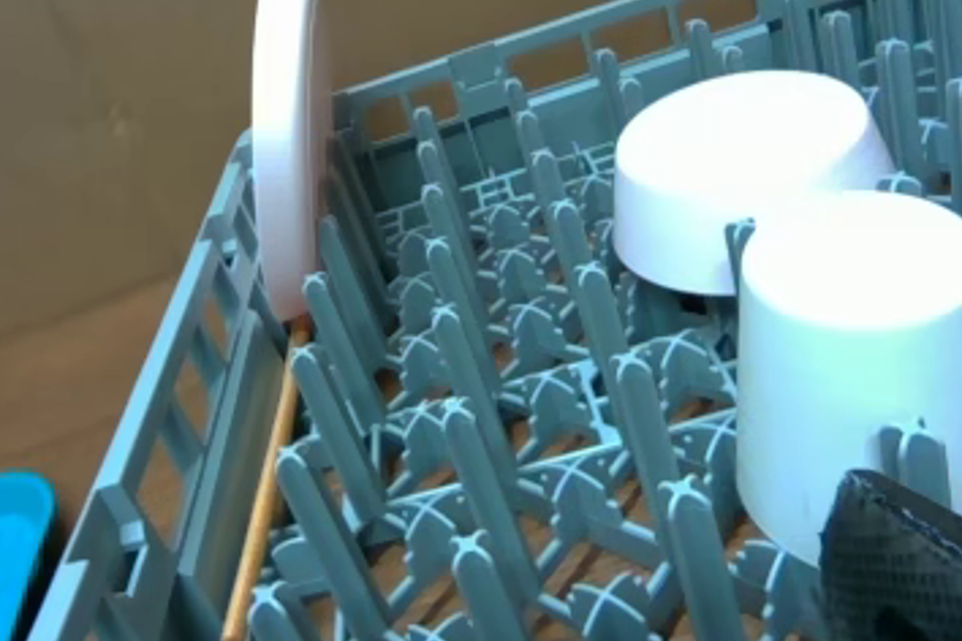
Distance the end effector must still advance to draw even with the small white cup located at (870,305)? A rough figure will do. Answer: 10 cm.
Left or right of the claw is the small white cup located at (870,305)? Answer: Should be right.
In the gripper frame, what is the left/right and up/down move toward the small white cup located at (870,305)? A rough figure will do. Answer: Move the gripper 11 cm to the right and 4 cm down.
